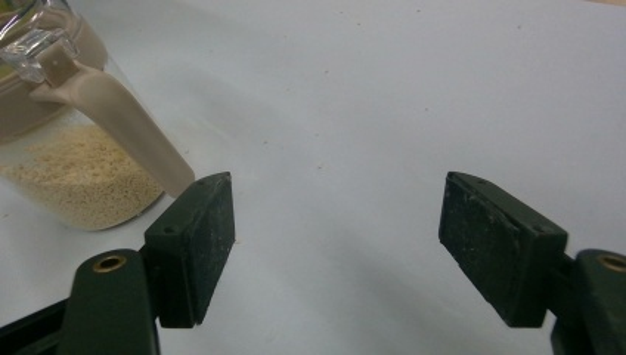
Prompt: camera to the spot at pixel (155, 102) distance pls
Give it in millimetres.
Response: About 256 mm.

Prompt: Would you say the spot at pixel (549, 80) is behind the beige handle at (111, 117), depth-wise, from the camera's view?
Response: yep

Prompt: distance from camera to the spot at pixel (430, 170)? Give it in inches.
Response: 7 in or so.

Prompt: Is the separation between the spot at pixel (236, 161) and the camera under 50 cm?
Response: yep

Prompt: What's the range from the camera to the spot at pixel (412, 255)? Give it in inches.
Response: 6 in or so.

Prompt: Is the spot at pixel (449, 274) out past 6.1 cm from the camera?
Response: yep

